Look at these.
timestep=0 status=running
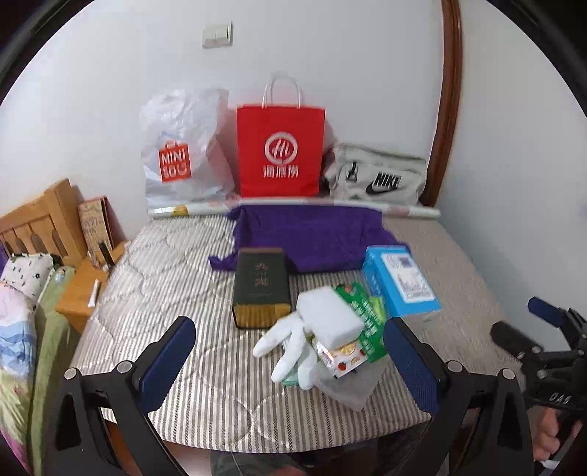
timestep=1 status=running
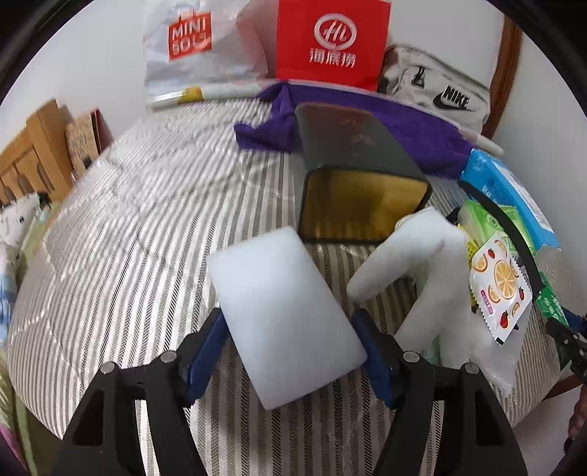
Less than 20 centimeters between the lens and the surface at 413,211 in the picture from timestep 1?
yes
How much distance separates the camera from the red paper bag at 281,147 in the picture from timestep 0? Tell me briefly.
54.4 centimeters.
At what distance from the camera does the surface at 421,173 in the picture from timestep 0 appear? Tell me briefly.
Somewhere near 61.1 centimeters.
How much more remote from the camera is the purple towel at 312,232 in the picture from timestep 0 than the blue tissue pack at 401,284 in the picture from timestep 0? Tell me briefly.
About 18.9 centimeters further away.
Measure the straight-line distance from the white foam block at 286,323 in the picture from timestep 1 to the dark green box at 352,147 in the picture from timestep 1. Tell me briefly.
roughly 10.5 centimeters
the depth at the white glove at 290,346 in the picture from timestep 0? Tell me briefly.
Estimated at 26.2 centimeters.
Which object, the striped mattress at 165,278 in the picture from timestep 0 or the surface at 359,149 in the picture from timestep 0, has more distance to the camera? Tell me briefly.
That's the surface at 359,149 in the picture from timestep 0.
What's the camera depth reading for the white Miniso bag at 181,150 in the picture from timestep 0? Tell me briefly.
Looks like 46.0 centimeters.
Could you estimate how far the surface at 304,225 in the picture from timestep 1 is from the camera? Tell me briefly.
The camera is 14.1 centimeters from the surface at 304,225 in the picture from timestep 1.
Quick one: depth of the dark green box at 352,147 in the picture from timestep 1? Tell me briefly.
I'd say 12.0 centimeters.
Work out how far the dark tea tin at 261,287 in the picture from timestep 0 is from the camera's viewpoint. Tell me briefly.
The depth is 30.6 centimeters.
